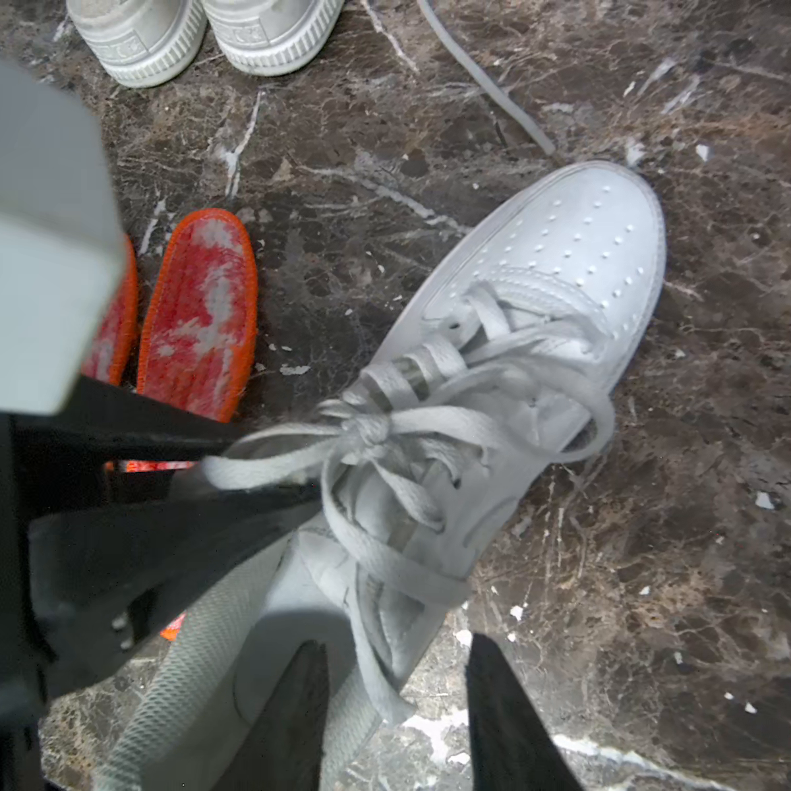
Up or down, in the image from the gripper's camera, to point the fingers at the shoe at pixel (144,37)? -> Up, as the camera sees it.
Tell me the along-axis distance from the gripper's tips to the shoe at pixel (144,37). -> Still 29.0 cm.
Lateral offset, tool tip to the shoe at pixel (144,37)? -> From here, 16.1 cm left.
